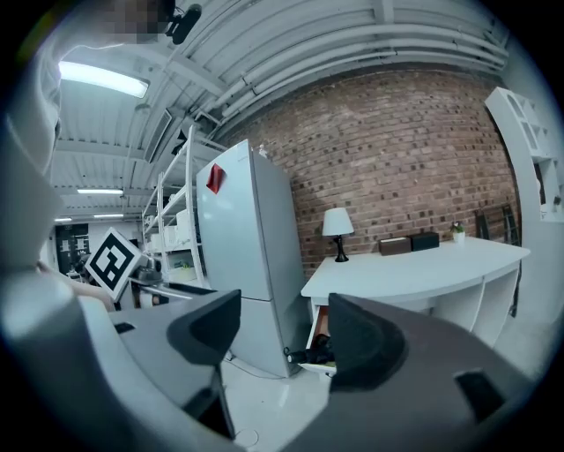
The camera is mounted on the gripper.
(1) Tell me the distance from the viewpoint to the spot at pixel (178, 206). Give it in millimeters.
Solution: I'd say 1103 mm.
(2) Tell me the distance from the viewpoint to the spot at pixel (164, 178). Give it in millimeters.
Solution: I'd say 1219 mm.
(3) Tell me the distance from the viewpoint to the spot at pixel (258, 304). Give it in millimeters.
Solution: I'd say 628 mm.
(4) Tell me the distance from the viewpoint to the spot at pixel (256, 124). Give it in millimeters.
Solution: I'd say 1354 mm.
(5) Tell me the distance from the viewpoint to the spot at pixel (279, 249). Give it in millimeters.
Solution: I'd say 770 mm.
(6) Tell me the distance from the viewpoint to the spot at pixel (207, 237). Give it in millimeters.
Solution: I'd say 784 mm.
